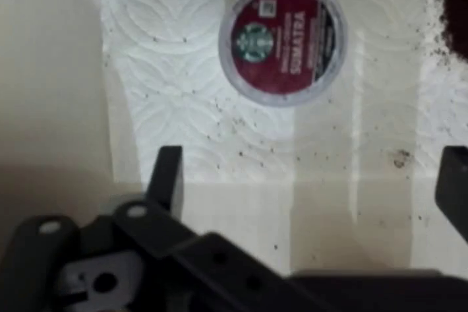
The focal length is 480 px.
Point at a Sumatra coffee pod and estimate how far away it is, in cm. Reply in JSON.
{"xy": [283, 26], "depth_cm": 18.0}
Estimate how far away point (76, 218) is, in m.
0.246
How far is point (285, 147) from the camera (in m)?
0.241
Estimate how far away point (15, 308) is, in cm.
8.4
